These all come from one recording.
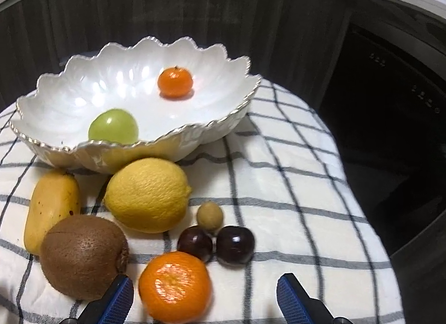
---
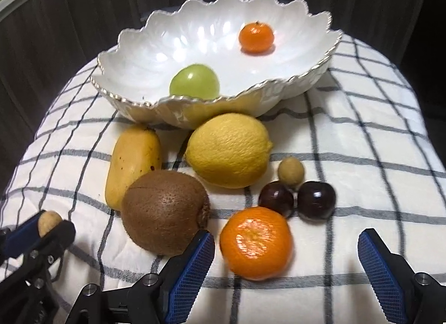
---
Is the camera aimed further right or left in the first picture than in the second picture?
Right.
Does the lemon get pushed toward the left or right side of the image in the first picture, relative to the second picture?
Left.
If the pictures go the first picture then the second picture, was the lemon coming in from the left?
Yes.
